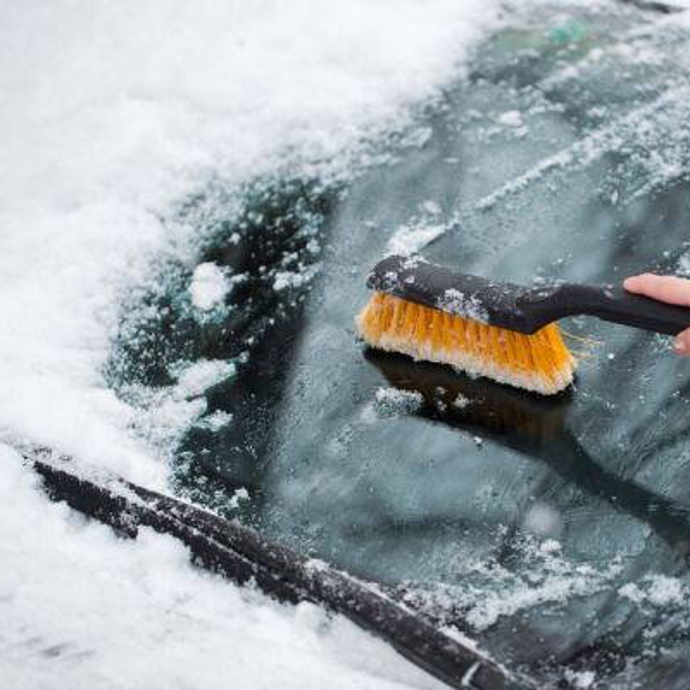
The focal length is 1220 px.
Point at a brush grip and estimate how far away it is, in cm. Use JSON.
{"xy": [611, 307], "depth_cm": 102.7}
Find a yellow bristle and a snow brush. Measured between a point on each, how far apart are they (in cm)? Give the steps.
Yellow bristle: pixel (468, 344), depth ~ 113.7 cm
Snow brush: pixel (509, 325), depth ~ 106.9 cm
Difference across the image ~ 4.1 cm
Depth difference = 113.7 - 106.9 = 6.8 cm
Straight-line distance = sqrt(difference across the image**2 + depth difference**2) = sqrt(4.1**2 + 6.8**2) = 7.9 cm
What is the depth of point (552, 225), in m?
1.32
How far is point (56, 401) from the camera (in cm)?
113.5
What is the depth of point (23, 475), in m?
1.06
